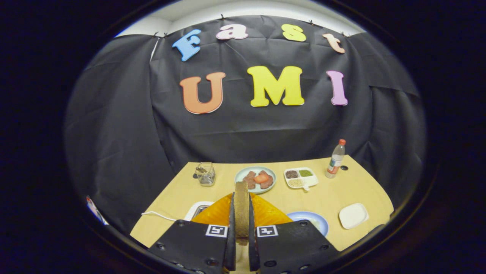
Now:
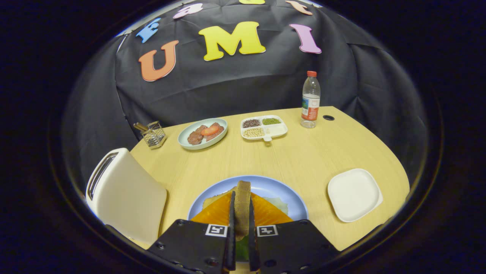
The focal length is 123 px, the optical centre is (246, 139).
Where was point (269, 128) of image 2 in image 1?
[306, 179]
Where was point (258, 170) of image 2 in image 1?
[303, 209]
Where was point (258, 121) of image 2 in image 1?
[296, 172]
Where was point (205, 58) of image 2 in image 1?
[252, 103]
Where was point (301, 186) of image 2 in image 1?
[326, 217]
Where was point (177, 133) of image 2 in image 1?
[228, 174]
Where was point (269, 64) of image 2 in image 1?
[305, 118]
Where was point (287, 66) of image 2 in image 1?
[318, 119]
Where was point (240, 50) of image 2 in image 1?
[284, 100]
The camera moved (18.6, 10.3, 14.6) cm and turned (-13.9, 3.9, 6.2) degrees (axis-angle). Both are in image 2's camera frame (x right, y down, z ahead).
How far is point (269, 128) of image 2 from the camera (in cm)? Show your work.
In image 1: (306, 179)
Lens distortion: too large to triangulate
Depth by eye ~ 42.6 cm
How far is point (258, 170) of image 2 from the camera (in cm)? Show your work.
In image 1: (303, 209)
Lens distortion: too large to triangulate
Depth by eye ~ 28.0 cm
